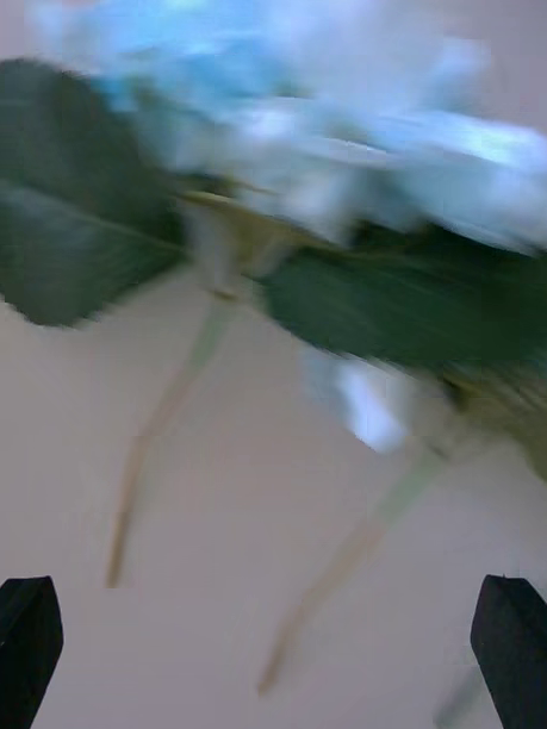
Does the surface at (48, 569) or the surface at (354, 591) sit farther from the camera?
That would be the surface at (354, 591).
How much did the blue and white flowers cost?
Can't tell from the photo
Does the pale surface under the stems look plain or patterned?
Plain, with no clear pattern
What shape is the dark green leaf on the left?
Broad and roughly oval
